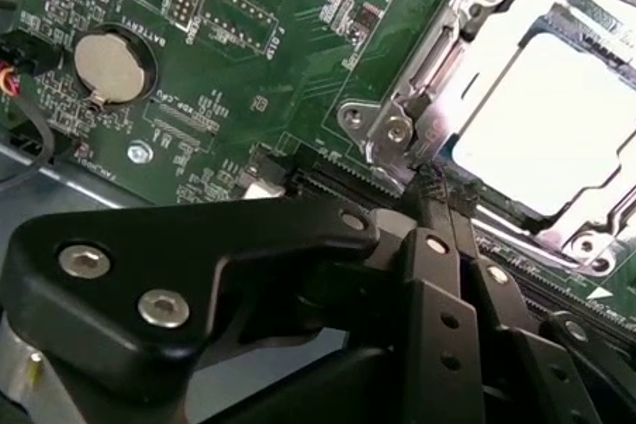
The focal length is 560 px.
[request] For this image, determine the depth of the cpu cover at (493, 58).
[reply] Approximately 14.5cm.
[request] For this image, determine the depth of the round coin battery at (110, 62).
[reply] Approximately 15.5cm.
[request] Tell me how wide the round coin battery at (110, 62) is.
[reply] About 2.2cm across.
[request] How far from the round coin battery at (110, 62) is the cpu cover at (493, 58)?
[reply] roughly 10.6cm
